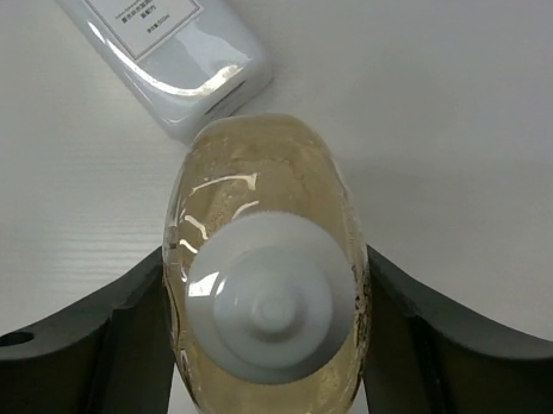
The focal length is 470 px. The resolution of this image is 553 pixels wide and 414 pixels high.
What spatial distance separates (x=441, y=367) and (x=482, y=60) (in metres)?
0.280

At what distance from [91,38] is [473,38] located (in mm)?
237

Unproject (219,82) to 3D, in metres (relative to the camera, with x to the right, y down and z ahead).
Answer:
(-0.031, -0.069, 0.254)

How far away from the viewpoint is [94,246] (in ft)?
0.967

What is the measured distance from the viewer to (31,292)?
0.294 meters

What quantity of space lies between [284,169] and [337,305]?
0.137 feet

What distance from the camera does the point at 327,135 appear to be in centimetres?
29.7

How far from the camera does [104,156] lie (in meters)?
0.298

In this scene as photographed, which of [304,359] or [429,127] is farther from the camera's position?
[429,127]

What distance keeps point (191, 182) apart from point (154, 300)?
30mm

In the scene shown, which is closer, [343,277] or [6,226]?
[343,277]

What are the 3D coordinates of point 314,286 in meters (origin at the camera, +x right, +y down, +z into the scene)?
(0.006, 0.013, 0.080)

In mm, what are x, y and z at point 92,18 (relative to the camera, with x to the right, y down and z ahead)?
(-104, -106, 257)

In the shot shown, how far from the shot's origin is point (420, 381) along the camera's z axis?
80mm

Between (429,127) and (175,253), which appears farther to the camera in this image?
(429,127)

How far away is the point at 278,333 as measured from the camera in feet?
0.252

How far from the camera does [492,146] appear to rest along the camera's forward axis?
0.295m

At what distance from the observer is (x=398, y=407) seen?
3.70 inches

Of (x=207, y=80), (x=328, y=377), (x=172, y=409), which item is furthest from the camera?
(x=172, y=409)

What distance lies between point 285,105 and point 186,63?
7.2 cm

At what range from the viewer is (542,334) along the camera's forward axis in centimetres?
28.9

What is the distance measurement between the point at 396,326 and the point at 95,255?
24.4 cm

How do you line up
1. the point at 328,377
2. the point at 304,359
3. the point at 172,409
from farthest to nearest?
the point at 172,409, the point at 328,377, the point at 304,359
